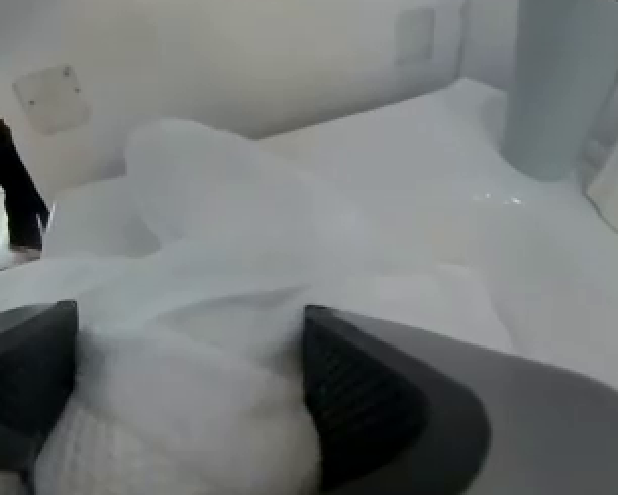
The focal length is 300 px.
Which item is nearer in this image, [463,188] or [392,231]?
[392,231]

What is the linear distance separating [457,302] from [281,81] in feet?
0.709

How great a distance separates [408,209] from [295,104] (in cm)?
15.3

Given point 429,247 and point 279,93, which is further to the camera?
point 279,93

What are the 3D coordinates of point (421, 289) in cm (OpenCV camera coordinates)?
(5.2, 2.0, 15.2)

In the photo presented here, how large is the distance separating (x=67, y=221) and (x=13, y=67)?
13.9 centimetres

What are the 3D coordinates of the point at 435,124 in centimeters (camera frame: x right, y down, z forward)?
(11.0, -9.5, 25.1)

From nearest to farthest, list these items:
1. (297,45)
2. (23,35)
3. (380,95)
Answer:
(23,35)
(297,45)
(380,95)

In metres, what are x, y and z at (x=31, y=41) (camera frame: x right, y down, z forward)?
(-0.194, -0.143, 0.122)

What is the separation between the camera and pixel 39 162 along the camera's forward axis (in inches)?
7.43

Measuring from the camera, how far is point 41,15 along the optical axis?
114 mm

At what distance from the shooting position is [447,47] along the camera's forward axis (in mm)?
320

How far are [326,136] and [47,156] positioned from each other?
9.55 inches

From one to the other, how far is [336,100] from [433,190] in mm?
150

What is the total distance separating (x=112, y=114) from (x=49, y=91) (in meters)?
0.057

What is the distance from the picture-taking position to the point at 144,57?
0.581ft

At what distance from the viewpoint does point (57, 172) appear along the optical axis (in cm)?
20.4

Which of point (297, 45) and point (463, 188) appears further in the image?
point (297, 45)

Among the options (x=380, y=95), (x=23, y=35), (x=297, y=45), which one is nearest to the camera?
(x=23, y=35)

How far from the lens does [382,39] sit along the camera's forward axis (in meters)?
0.271

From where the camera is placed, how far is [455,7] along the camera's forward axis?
28.9 cm

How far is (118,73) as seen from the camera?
0.175 metres

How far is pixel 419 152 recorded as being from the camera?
22.6 cm
